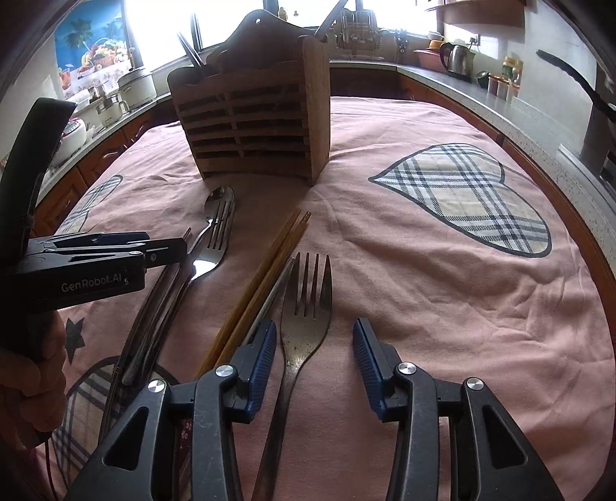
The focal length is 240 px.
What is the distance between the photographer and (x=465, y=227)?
0.529ft

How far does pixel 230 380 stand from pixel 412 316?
0.099m

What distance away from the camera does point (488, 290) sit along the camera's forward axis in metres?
0.125

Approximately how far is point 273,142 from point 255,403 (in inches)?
7.79

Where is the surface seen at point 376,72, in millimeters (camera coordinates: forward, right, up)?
(873, 321, 966)

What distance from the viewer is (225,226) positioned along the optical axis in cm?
18.0

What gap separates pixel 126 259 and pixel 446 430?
17.6cm

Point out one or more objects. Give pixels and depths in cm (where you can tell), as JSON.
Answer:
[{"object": "chopsticks", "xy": [266, 278], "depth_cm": 14.4}, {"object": "pink tablecloth", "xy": [424, 270], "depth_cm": 14.1}, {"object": "kettle", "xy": [458, 58]}]

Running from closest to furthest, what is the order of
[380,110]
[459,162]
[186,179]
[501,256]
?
[501,256] → [459,162] → [186,179] → [380,110]

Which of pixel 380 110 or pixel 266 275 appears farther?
pixel 380 110

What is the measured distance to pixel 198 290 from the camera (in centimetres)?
14.7

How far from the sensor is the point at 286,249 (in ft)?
0.518

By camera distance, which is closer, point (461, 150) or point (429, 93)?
point (461, 150)

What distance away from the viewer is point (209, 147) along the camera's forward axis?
0.210m

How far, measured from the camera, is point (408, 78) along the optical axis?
728 mm

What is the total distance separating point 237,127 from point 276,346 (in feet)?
0.617

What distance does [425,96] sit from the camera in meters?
0.613

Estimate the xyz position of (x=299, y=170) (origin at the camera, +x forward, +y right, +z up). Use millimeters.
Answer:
(207, -13, 86)
